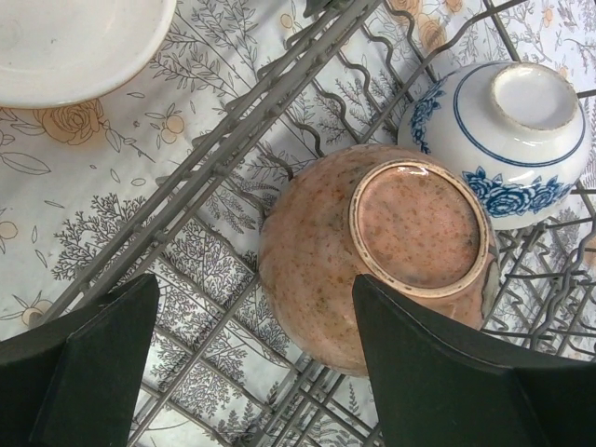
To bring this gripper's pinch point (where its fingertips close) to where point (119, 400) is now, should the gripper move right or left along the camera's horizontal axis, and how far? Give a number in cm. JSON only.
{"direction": "left", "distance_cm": 3.3}

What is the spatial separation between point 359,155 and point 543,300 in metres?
0.330

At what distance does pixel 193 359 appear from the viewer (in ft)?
0.728

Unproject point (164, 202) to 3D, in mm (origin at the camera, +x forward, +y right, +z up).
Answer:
(212, -73, 11)

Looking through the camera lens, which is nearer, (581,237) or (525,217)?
(525,217)

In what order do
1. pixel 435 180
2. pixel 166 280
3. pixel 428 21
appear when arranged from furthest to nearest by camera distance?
1. pixel 428 21
2. pixel 166 280
3. pixel 435 180

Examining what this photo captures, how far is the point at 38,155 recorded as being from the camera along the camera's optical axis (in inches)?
7.04

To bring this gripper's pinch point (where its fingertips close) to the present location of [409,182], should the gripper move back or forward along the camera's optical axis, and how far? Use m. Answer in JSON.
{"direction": "forward", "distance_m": 0.038}

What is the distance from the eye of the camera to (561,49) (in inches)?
16.14

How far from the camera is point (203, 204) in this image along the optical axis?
0.224 metres

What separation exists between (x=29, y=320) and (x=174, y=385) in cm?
8.4

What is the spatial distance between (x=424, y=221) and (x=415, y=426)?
0.106 meters

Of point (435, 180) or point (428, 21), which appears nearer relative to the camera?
point (435, 180)

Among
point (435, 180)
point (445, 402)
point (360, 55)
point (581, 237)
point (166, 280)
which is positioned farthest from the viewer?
point (581, 237)

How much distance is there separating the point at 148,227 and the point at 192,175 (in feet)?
0.123

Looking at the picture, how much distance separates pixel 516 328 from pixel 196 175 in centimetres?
34.5

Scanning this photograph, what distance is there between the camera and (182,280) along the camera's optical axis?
22.0 cm

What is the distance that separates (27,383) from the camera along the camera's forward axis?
62 mm

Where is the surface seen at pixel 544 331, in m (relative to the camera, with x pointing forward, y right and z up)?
(0.415, 0.243, -0.108)

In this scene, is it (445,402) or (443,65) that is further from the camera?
(443,65)

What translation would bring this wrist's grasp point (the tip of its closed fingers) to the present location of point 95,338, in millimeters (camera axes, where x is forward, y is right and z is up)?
(-60, -32, -6)

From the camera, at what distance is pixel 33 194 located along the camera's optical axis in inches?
7.03

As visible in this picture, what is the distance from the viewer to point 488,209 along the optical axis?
252 mm

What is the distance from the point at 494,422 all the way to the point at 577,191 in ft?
1.510

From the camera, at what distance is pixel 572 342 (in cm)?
45.8

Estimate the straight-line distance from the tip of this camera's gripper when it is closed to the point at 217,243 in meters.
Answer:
0.088

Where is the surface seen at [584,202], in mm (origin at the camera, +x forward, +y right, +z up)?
(452, 304, 22)
